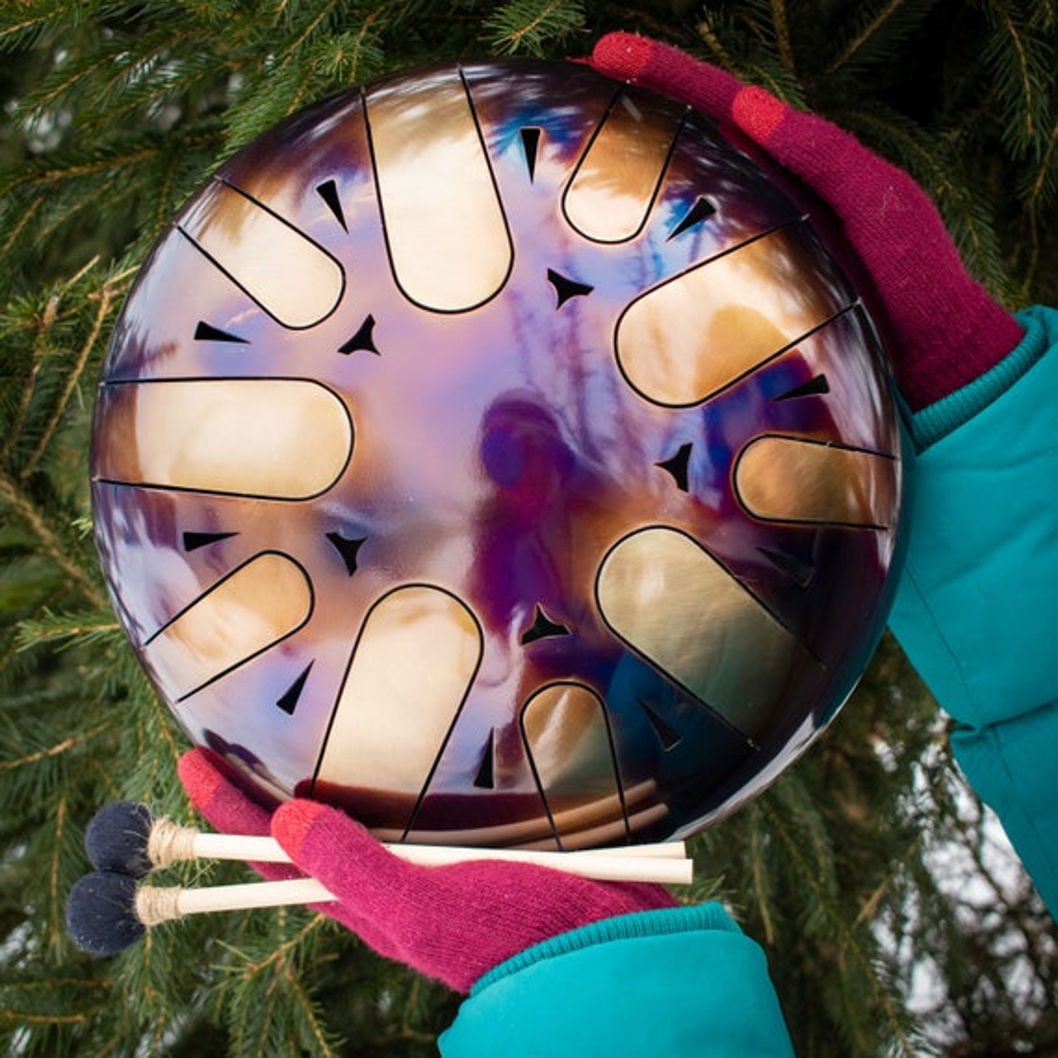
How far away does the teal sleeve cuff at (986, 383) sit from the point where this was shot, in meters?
The z-distance from the camera to the teal sleeve cuff at (986, 383) is 0.801 m.
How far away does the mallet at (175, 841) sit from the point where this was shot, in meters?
The z-distance from the camera to the mallet at (175, 841) is 0.740 m.
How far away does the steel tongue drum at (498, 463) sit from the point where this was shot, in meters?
The z-distance from the camera to the steel tongue drum at (498, 463) is 0.676 m.
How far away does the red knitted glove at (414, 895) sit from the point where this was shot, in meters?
The z-distance from the camera to the red knitted glove at (414, 895) is 0.704 m.
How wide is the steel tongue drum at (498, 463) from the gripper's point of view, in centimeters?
The steel tongue drum at (498, 463) is roughly 29.4 cm across.
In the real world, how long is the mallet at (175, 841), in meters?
Judging from the image, the mallet at (175, 841) is about 0.231 m long.
